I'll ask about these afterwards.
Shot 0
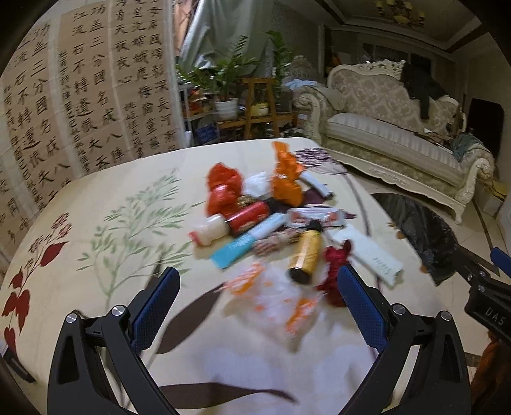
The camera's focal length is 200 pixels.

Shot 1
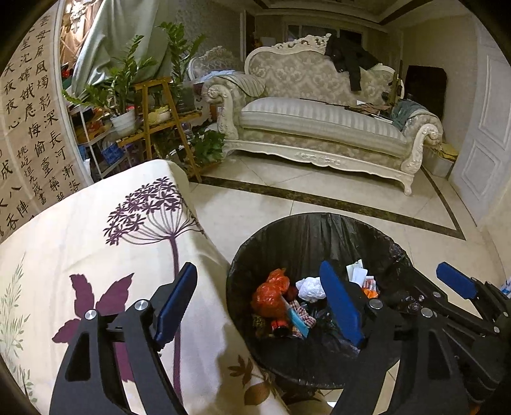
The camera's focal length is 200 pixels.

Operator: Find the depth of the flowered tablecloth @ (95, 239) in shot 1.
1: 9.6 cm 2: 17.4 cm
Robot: 2
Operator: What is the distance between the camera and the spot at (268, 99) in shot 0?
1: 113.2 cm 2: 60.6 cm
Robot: 1
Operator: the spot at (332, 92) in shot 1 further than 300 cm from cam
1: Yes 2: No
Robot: 2
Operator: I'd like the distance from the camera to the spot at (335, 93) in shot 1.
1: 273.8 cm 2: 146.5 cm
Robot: 2
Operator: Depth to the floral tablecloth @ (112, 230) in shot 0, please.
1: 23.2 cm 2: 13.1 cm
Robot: 1
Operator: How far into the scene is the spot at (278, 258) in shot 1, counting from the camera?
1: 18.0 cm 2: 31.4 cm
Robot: 2
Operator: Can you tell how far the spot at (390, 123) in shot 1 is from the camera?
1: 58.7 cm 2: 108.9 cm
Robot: 2
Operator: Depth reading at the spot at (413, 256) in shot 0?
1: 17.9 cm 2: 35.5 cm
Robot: 1
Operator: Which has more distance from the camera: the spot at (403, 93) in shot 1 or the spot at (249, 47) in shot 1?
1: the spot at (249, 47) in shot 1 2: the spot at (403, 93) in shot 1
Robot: 1
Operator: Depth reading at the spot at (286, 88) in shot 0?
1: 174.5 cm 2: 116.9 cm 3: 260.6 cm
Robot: 2
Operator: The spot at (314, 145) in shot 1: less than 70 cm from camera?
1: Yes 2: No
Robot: 2
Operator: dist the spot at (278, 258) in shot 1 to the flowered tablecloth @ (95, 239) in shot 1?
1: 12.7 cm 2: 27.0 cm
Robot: 2
